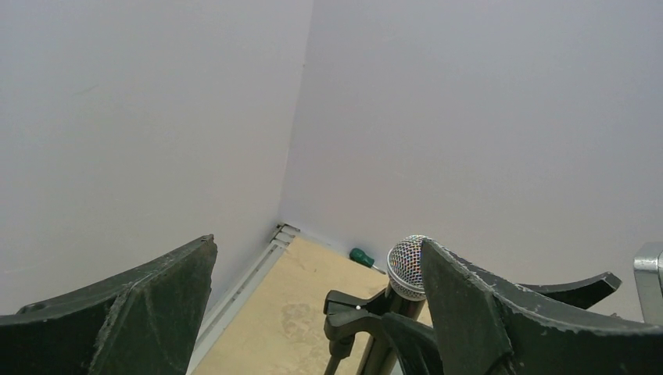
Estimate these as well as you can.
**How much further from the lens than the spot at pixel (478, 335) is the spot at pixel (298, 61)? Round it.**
Approx. 21 inches

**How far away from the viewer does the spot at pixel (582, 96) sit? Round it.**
Approx. 20 inches

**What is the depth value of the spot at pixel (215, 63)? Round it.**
Approx. 16 inches

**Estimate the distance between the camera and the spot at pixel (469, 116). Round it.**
Approx. 23 inches

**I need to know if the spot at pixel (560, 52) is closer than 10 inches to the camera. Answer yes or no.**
No

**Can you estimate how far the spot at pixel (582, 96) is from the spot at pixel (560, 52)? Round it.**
Approx. 3 inches

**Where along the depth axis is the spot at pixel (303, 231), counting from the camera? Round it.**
Approx. 34 inches

